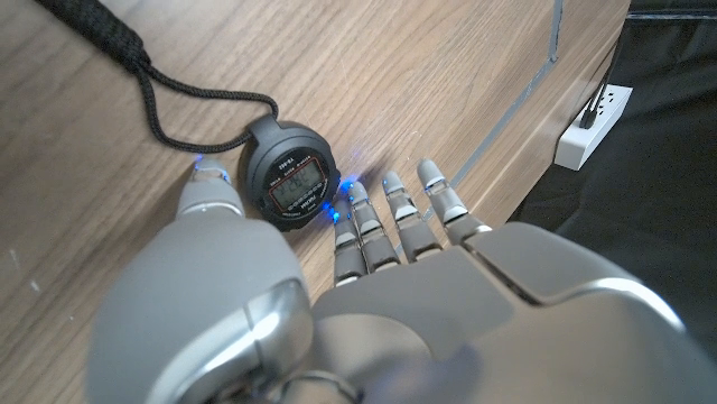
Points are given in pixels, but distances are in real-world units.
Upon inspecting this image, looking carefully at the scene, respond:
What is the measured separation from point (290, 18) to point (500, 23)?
0.664 ft

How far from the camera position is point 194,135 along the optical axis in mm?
126

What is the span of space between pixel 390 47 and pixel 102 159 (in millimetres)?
169

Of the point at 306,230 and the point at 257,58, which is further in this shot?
the point at 306,230

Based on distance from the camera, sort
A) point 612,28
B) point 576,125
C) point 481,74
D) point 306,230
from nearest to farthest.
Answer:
point 306,230, point 481,74, point 612,28, point 576,125

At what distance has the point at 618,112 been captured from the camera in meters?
0.452

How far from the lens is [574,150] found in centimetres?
44.5

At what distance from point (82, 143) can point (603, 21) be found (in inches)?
22.62

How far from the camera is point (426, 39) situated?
0.604 feet

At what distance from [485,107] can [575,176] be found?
1.120 ft

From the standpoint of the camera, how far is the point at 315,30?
13.7 centimetres

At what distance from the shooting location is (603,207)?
43.7cm

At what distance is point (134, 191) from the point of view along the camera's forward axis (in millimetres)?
122

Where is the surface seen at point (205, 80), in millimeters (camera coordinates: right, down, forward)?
(-70, -56, 118)

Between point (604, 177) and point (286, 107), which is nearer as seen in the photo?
point (286, 107)

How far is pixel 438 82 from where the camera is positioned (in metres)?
0.213

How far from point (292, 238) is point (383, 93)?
122 millimetres

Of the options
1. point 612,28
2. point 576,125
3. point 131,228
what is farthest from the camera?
point 576,125

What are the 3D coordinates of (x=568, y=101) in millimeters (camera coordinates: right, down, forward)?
(360, -164, 417)

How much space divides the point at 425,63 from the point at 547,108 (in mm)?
299

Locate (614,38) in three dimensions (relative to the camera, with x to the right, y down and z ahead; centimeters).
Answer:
(43.2, -25.8, 41.2)

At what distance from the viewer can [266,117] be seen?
5.42 inches
